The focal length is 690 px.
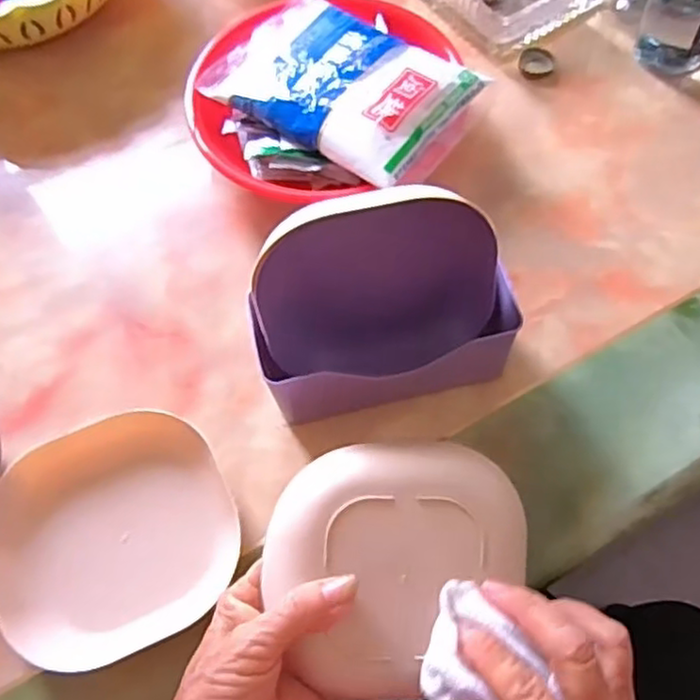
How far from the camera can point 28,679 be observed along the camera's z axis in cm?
35.9

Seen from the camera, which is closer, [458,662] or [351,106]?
[458,662]

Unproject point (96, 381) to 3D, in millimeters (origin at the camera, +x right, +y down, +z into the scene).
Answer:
(-157, 22, 444)

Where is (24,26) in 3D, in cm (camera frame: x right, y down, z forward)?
(-23.7, -23.3, 54.6)

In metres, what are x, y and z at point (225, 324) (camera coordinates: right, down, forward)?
(-0.079, -0.014, 0.456)

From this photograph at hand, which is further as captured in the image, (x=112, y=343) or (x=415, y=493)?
(x=112, y=343)

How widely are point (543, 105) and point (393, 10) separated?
0.438ft

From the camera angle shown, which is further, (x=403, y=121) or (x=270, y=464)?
(x=403, y=121)

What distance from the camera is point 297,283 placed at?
37.9cm

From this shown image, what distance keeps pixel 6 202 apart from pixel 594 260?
0.418 m

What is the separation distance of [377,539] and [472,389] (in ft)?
0.436

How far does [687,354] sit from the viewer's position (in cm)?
42.7

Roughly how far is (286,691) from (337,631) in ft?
0.137

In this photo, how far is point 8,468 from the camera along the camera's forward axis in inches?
15.56

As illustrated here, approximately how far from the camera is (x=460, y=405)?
0.419 metres

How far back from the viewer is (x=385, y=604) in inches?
12.64

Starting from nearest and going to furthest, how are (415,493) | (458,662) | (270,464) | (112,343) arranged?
1. (458,662)
2. (415,493)
3. (270,464)
4. (112,343)

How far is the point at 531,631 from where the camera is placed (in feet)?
0.957

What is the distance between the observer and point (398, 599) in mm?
321

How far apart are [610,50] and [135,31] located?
38.0cm

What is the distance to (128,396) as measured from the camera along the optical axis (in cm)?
43.7

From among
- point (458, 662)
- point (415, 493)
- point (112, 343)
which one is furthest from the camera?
point (112, 343)

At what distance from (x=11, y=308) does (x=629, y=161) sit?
44.1 centimetres
